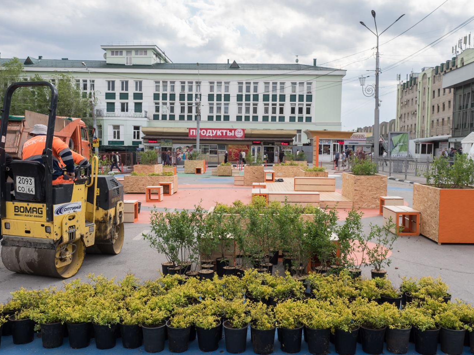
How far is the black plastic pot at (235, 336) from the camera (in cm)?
375.4
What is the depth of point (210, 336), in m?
3.79
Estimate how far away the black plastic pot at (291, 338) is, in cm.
376.8
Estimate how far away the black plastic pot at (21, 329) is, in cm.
394.5
